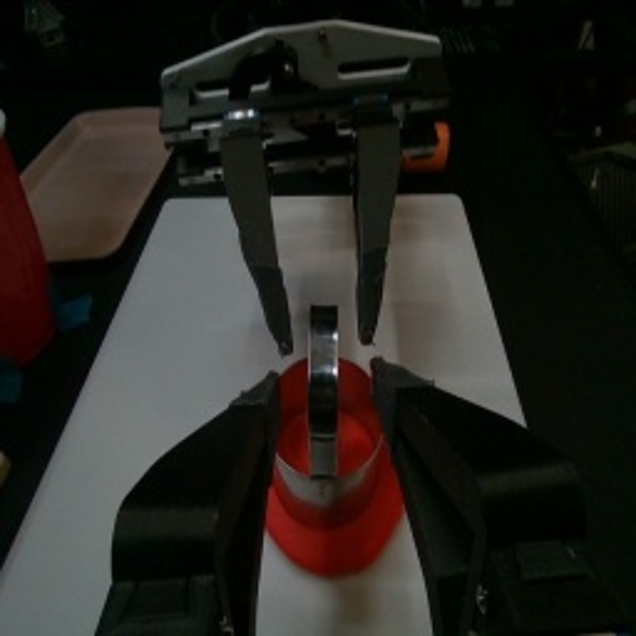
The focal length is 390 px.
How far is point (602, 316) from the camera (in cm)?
25.0
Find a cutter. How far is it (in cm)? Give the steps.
Position in the image: (324, 428)
Opposite edges: (309, 393), (336, 393)
Apparent span = 336 - 309 = 27 px
Real span ~ 1.0 cm
Depth = focal length * real span / apparent span = 390 * 1.0 / 27 = 14.4 cm
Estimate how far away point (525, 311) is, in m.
0.256
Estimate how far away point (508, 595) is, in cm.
6.6
